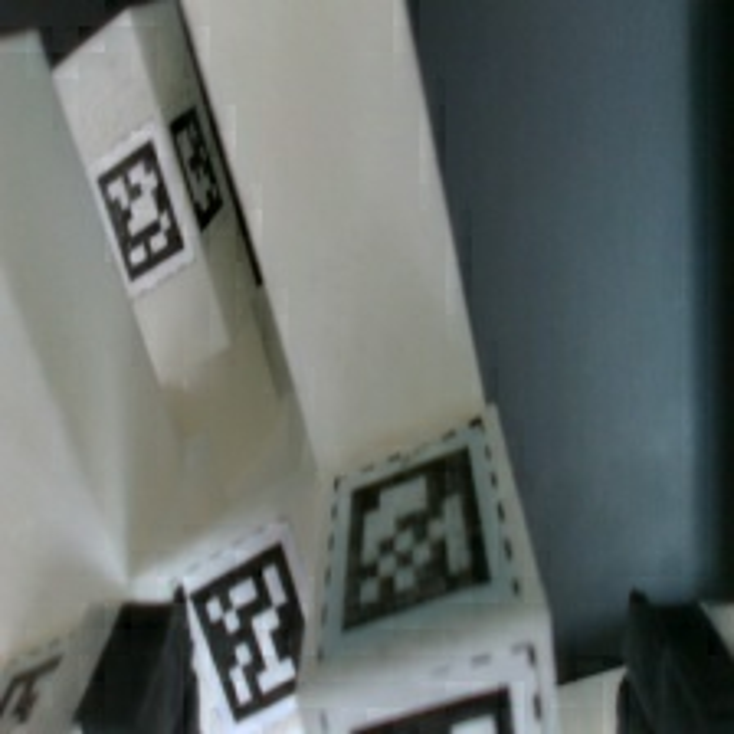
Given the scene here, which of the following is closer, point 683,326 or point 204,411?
point 204,411

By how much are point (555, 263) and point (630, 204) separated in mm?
27

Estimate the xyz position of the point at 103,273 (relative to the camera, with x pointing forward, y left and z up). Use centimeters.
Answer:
(11.5, 5.9, 1.1)

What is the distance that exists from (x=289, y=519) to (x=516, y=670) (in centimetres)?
4.9

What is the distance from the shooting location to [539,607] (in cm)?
6.2

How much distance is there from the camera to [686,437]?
201 millimetres

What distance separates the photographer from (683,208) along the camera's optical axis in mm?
182

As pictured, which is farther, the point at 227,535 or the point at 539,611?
the point at 227,535

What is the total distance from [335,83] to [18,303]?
62 mm

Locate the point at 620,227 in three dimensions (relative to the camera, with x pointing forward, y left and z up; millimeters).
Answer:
(184, -88, 27)

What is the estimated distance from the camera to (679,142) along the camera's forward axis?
0.178m

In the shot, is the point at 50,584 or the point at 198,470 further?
the point at 198,470

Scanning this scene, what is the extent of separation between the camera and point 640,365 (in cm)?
19.5

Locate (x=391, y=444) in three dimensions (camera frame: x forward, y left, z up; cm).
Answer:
(9.2, -0.3, -0.8)

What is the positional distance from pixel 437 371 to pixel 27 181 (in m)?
0.081

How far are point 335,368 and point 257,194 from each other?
0.069 feet

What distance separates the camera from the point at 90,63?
0.149 m

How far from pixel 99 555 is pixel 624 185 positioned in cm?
17.1

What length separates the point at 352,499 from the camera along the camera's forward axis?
0.087 m

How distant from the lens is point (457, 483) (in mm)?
81

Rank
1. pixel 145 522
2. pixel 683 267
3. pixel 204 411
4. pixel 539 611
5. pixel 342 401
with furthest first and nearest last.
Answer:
1. pixel 683 267
2. pixel 204 411
3. pixel 145 522
4. pixel 342 401
5. pixel 539 611

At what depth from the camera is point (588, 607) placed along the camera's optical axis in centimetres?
21.9

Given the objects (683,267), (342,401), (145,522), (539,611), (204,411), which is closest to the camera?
(539,611)
